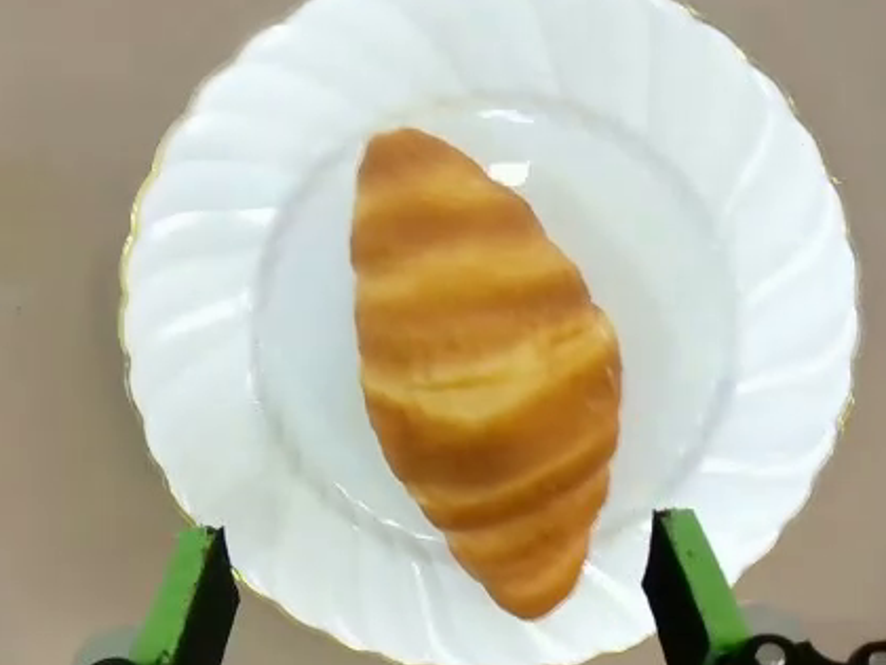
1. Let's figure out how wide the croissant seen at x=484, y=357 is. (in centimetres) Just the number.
6.8
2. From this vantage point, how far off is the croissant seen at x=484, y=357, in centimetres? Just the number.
18.1
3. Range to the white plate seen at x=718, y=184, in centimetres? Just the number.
20.0
